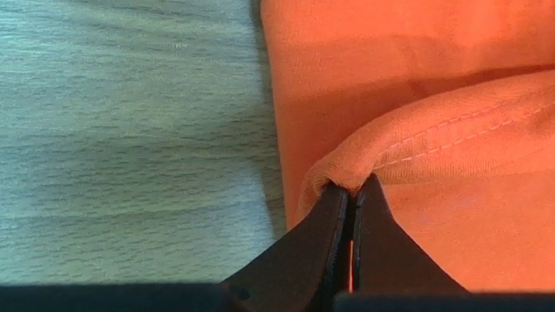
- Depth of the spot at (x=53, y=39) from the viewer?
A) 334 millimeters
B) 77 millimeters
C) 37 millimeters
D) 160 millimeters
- D
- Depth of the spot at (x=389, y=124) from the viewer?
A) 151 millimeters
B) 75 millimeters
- A
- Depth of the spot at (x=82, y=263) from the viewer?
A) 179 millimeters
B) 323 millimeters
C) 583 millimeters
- A
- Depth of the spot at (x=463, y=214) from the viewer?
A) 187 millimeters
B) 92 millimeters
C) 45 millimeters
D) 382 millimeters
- A
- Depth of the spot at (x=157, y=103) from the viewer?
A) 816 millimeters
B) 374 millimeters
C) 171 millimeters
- C
